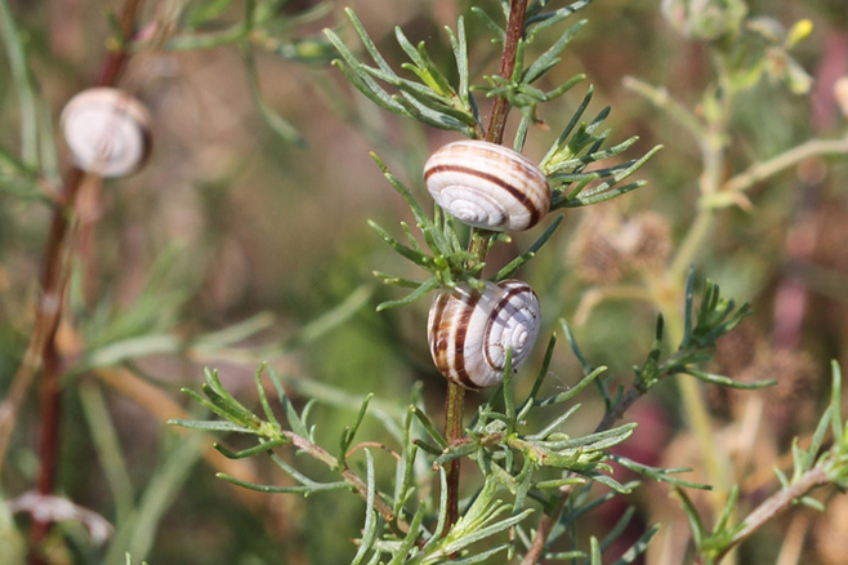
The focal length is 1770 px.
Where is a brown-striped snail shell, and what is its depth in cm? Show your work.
Pixel: (487, 185)
Opposite edges: (425, 164), (549, 205)
Size in the image = √((549 - 425)² + (205 - 164)²) = 131 px
Physical size ≈ 1.4 cm
Depth = focal length · physical size / size in the image = 1770 · 1.4 / 131 = 18.9 cm
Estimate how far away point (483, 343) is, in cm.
18.9
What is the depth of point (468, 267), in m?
0.19
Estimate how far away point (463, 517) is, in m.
0.20
